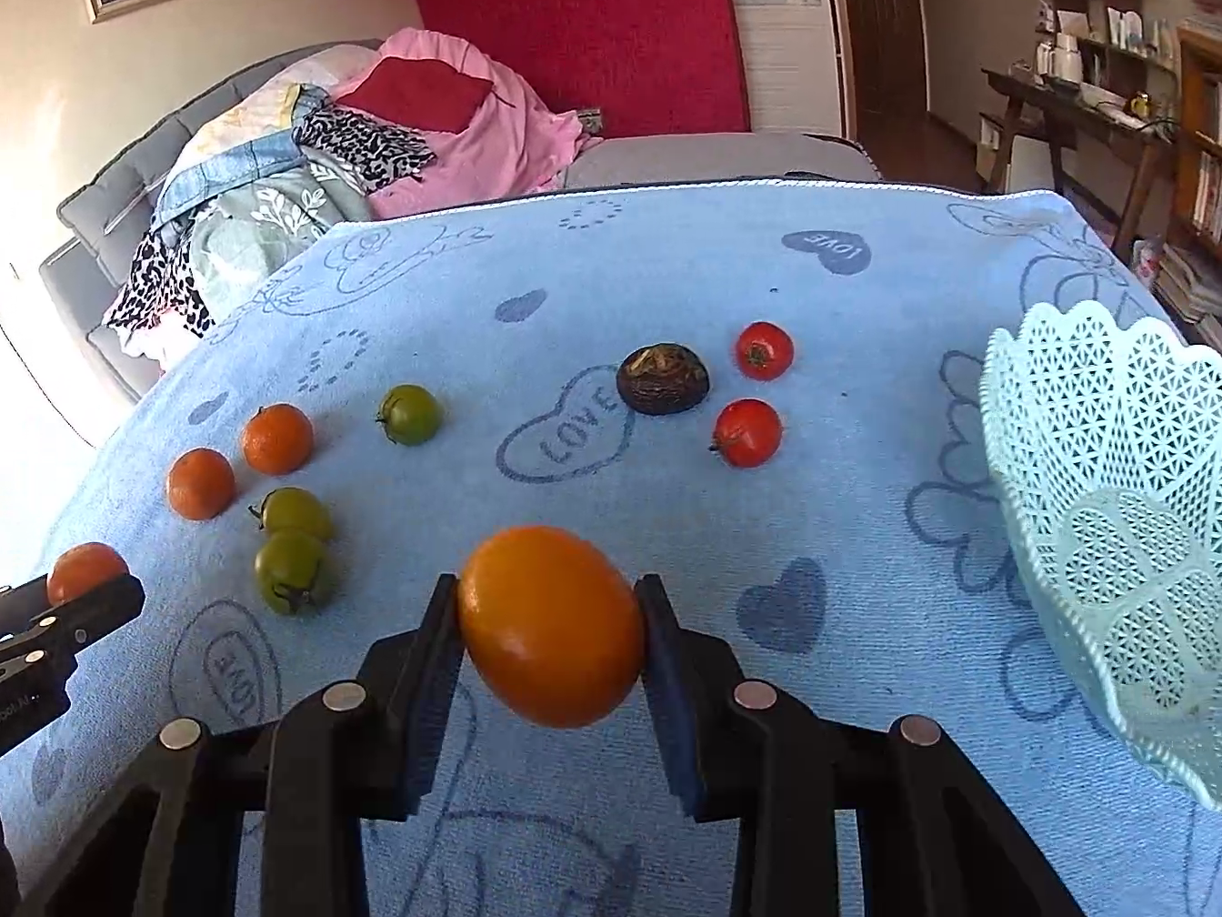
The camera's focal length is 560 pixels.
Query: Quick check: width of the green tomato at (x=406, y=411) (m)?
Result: 0.028 metres.
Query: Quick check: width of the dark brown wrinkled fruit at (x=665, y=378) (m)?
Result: 0.041 metres.
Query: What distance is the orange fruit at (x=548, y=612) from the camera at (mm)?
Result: 99 millimetres.
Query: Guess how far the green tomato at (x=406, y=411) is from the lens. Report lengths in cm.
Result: 25.9 centimetres.
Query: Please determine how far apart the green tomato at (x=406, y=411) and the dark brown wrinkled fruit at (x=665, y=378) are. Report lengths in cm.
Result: 12.0 centimetres.
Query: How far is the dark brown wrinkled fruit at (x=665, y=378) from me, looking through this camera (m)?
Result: 0.238 metres.
